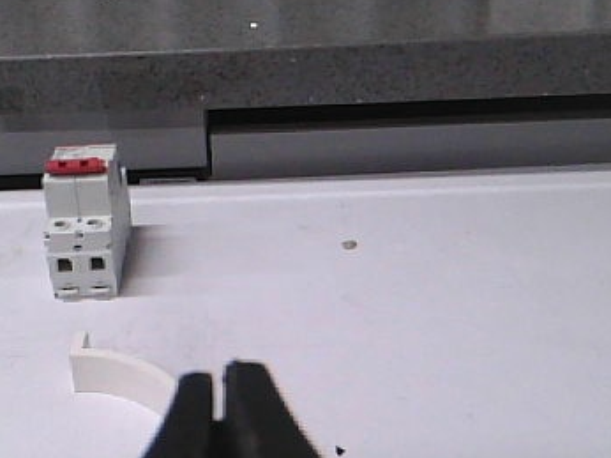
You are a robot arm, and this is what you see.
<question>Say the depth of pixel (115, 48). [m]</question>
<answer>About 0.537 meters</answer>
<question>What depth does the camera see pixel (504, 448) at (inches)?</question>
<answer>About 14.6 inches</answer>
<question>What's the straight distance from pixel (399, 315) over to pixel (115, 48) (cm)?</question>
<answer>About 24.5 centimeters</answer>
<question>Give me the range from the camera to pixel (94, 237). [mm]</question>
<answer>About 447 millimeters</answer>
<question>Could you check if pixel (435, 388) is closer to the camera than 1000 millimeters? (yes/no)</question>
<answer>Yes</answer>
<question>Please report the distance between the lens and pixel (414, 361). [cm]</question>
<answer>About 42.1 centimeters</answer>
